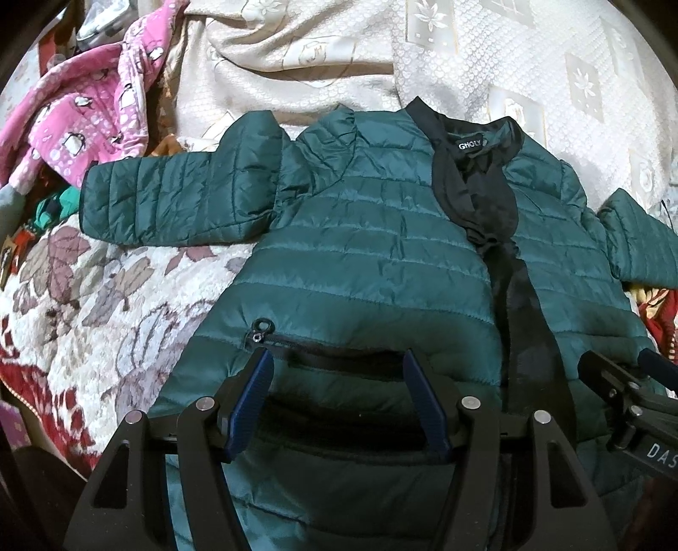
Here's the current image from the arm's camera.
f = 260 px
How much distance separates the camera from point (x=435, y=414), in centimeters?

7.2

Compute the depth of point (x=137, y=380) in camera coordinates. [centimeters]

15.6

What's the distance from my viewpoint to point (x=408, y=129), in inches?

11.5

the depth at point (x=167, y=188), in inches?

11.7

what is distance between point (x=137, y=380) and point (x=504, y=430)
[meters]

0.241

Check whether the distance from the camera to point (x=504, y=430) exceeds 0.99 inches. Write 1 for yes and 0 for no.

1

